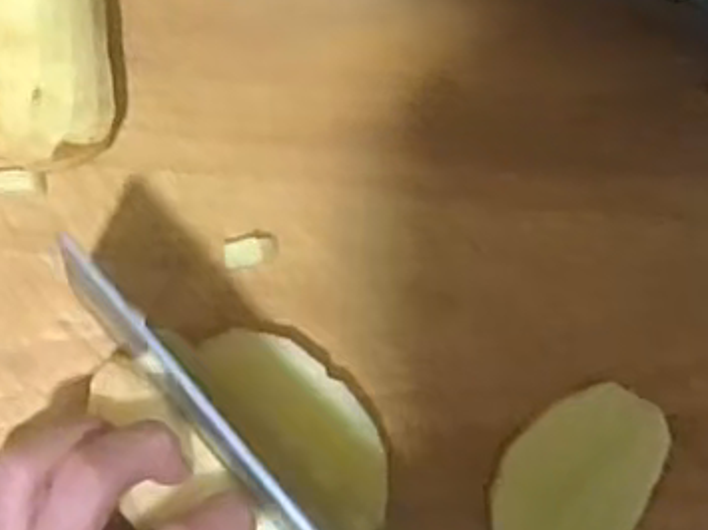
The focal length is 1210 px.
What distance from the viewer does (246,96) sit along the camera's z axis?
452 mm

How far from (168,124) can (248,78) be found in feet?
0.116

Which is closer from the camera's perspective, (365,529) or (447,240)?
(365,529)

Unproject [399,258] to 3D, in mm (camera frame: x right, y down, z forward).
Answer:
(15, -3, 447)

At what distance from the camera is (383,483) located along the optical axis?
0.417 metres

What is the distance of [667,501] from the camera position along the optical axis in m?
0.450

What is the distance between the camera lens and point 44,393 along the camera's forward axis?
41.5cm

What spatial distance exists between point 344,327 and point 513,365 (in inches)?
2.36

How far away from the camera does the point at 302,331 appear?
439 mm

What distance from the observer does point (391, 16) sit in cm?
46.6

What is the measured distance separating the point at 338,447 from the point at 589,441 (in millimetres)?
92

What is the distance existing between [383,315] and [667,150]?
12.5 cm

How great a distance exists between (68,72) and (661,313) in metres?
0.226

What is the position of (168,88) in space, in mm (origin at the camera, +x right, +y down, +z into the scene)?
(-69, -66, 447)

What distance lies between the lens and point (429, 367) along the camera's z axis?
0.443m

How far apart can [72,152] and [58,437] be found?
0.111 metres

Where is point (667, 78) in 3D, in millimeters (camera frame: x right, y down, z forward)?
(116, -72, 488)

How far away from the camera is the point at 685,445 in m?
0.455

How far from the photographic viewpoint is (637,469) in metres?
0.446

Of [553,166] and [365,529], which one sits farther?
[553,166]

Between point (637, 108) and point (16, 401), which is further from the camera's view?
point (637, 108)
